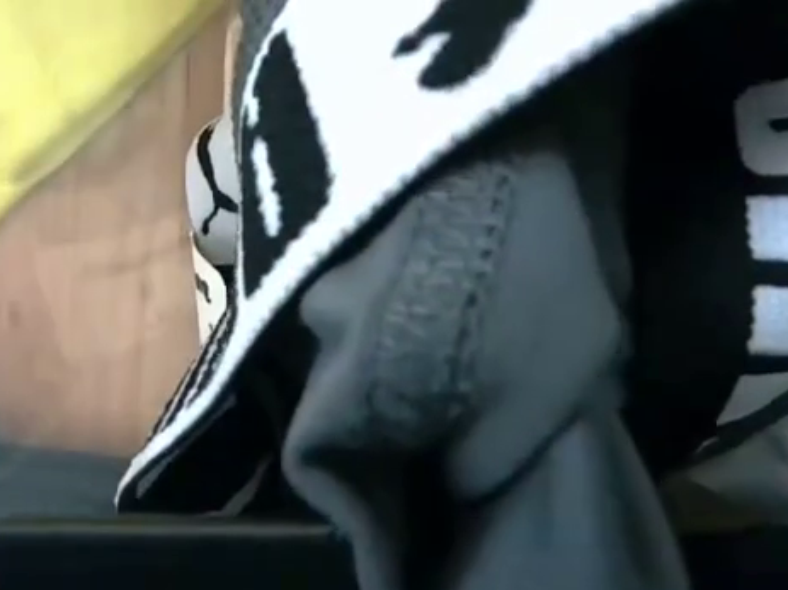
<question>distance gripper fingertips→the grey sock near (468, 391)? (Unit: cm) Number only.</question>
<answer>5.1</answer>
